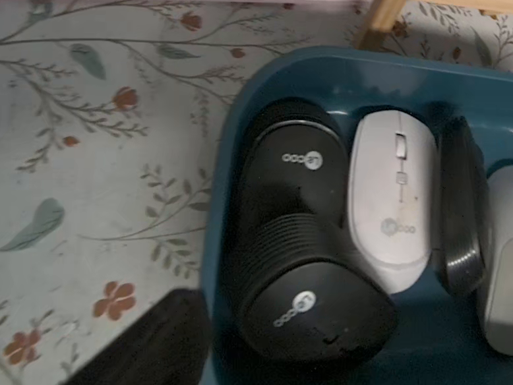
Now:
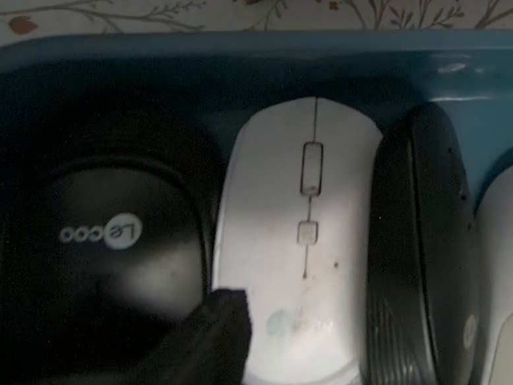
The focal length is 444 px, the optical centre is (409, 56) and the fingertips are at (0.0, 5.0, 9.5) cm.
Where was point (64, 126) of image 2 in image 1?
[282, 102]
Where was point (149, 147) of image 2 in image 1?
[323, 120]
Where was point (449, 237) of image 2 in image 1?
[479, 183]
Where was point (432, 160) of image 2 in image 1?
[469, 143]
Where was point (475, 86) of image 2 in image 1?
[481, 117]
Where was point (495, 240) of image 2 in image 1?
[495, 202]
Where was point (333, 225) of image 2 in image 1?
[413, 177]
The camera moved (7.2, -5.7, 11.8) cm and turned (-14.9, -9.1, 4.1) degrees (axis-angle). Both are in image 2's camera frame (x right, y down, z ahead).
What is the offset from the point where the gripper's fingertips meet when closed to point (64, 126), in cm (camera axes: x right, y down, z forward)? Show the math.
Match in image 1: (282, 102)
Lens distortion: small
With the camera's turn undone = (282, 102) rotated by (14.9, 9.1, -4.1) degrees = (355, -8)
Disparity in x = 355 − 64 = 291 px
Pixels from centre = 355 − 409 = -54 px
Depth = (focal length × move right − pixels from centre × move ahead) / disparity = (444 × 7.2 − (-54) × 11.8) / 291 = (3196.8 − (-637.2)) / 291 = 3834 / 291 = 13.2 cm
Right of the camera ≈ -10.3 cm
Down from the camera ≈ 1.9 cm
From the fingertips = (right, down, depth) − fingertips = (-10.3, 1.9, 13.2) − (0.0, 5.0, 9.5) = (-10.3, -3.1, 3.7) cm
Between the fingers? no
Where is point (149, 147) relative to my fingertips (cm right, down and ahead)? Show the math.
Match in image 1: (323, 120)
Lens distortion: small
With the camera's turn undone = (323, 120) rotated by (14.9, 9.1, -4.1) degrees = (396, 7)
Disparity in x = 396 − 149 = 247 px
Pixels from centre = 396 − 409 = -13 px
Depth = (focal length × move right − pixels from centre × move ahead) / disparity = (444 × 7.2 − (-13) × 11.8) / 247 = (3196.8 − (-153.4)) / 247 = 3350.2 / 247 = 13.6 cm
Right of the camera ≈ -8.0 cm
Down from the camera ≈ 2.6 cm
From the fingertips = (right, down, depth) − fingertips = (-8.0, 2.6, 13.6) − (0.0, 5.0, 9.5) = (-8.0, -2.4, 4.1) cm
Between the fingers? no
